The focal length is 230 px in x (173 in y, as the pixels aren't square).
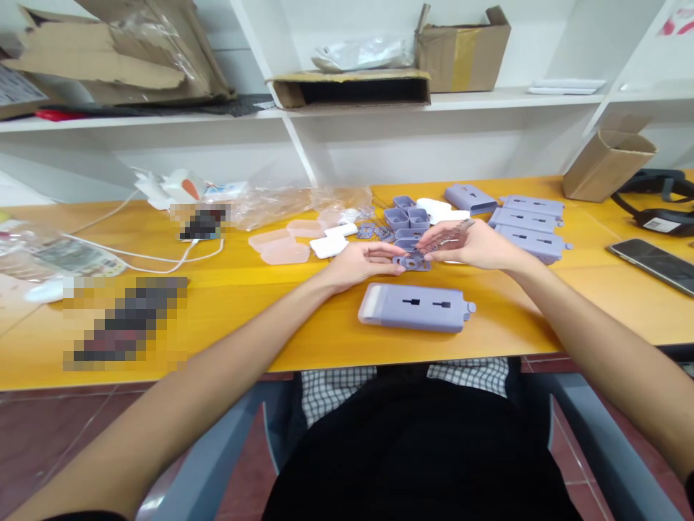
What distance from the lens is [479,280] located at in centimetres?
34.5

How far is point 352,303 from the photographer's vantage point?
1.172 ft

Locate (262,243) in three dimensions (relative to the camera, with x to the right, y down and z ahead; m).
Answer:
(-0.152, -0.043, 0.485)

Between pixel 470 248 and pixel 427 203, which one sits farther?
pixel 427 203

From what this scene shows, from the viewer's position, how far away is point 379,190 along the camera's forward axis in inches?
22.90

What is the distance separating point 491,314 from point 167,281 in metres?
0.523

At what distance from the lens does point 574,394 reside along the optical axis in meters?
0.276

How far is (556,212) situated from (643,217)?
177 mm

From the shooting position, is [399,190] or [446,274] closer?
[446,274]

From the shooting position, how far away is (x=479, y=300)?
31.6 centimetres

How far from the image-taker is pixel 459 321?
26.4 centimetres

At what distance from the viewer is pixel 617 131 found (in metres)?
0.390

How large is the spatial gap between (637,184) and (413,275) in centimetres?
66.2

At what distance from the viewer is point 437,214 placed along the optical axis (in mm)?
455

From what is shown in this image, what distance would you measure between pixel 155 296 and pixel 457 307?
0.478m

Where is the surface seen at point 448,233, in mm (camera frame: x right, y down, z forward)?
(133, -48, 285)

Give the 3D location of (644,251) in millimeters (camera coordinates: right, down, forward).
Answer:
(521, -21, 298)

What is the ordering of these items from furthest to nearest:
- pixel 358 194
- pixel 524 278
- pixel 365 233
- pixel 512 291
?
1. pixel 358 194
2. pixel 365 233
3. pixel 512 291
4. pixel 524 278

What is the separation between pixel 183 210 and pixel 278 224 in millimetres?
290

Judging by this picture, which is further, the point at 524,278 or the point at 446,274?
the point at 446,274

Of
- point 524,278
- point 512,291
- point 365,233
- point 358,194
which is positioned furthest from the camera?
point 358,194

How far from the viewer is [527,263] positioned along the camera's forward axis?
23.7 cm

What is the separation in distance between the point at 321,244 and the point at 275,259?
8.9 centimetres
